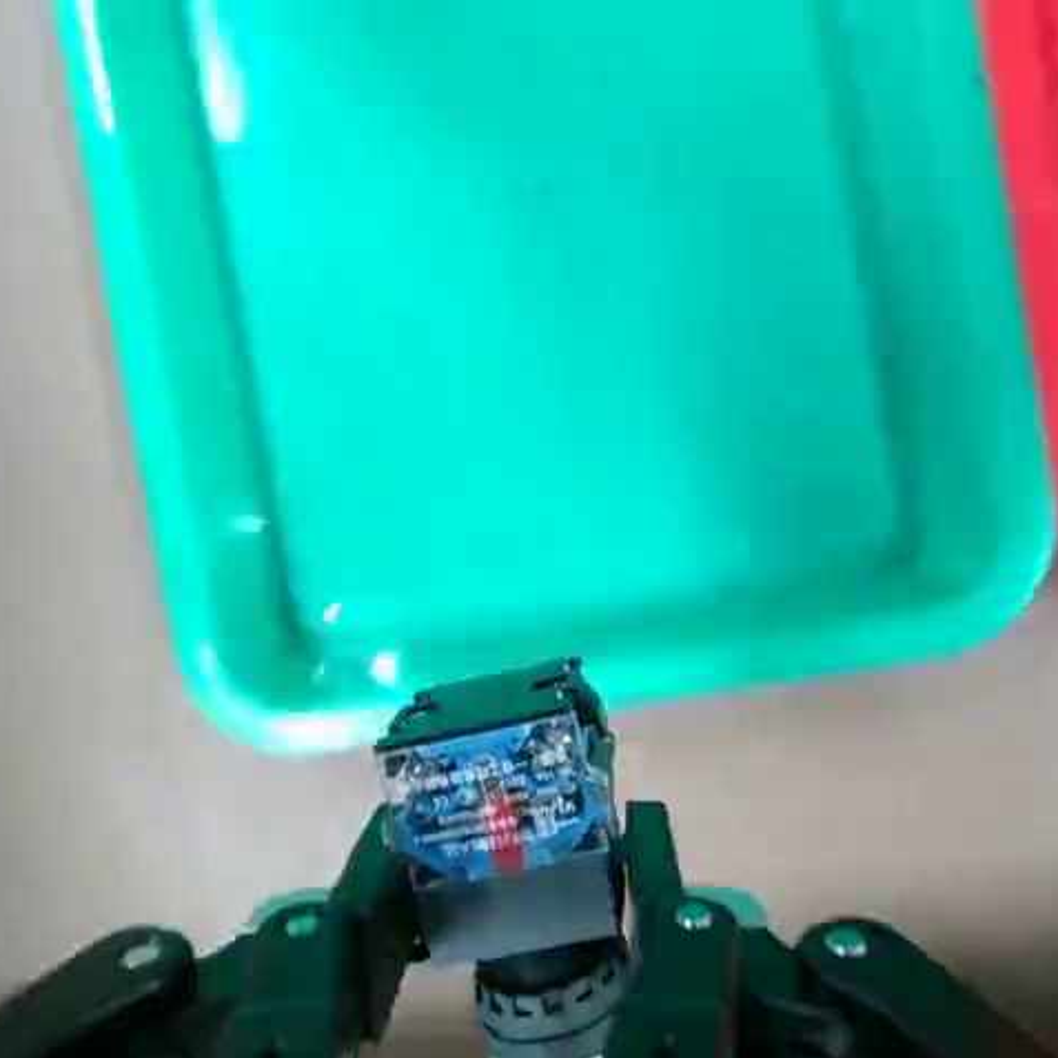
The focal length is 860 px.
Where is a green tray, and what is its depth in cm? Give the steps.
Pixel: (584, 327)
Endpoints: (126, 385), (1011, 257)
Span in the image = √((1011 − 126)² + (385 − 257)²) = 894 px
Real span ≈ 26.5 cm
Depth = focal length × real span ÷ span in the image = 860 × 26.5 ÷ 894 = 25.5 cm
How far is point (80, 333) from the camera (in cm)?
30.1
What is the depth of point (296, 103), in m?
0.286
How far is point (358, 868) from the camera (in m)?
0.126
